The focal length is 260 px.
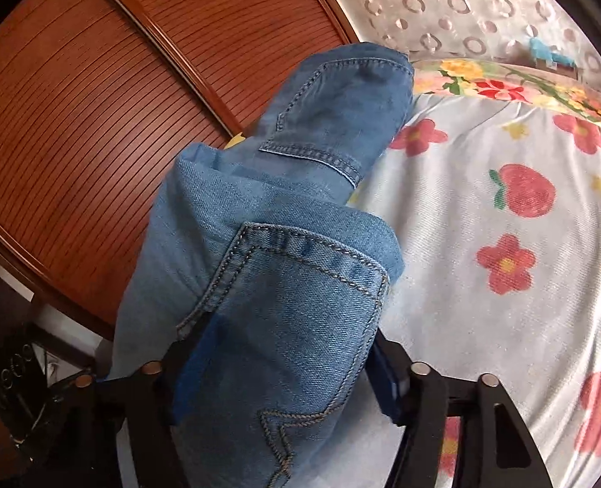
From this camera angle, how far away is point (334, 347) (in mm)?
87

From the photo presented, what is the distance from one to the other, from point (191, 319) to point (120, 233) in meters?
0.554

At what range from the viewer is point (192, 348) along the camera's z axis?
0.079m

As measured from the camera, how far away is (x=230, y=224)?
0.113 meters

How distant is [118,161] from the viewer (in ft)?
1.505

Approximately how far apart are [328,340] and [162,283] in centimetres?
8.8

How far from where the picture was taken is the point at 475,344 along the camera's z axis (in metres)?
0.098

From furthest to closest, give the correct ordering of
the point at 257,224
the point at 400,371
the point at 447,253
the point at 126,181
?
the point at 126,181
the point at 447,253
the point at 257,224
the point at 400,371

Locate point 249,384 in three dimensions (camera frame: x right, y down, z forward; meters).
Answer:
(-0.018, 0.051, 0.083)

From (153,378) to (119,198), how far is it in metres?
0.584

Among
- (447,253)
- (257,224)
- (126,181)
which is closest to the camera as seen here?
(257,224)

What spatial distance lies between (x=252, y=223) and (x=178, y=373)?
6.6cm

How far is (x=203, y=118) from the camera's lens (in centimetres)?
57.4

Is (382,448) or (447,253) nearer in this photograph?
(382,448)

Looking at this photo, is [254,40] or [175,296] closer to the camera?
[175,296]

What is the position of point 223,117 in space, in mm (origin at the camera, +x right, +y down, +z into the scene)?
(-191, -327, 584)

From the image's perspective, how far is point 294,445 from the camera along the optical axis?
0.241 ft

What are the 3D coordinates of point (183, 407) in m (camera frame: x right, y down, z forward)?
(-0.036, 0.052, 0.063)

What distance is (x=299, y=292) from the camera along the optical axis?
9.2 cm

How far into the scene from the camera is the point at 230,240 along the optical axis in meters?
0.110

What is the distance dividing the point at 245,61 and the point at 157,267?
0.689m

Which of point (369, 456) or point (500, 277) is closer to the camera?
point (369, 456)

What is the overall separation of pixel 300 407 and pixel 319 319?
3.3cm
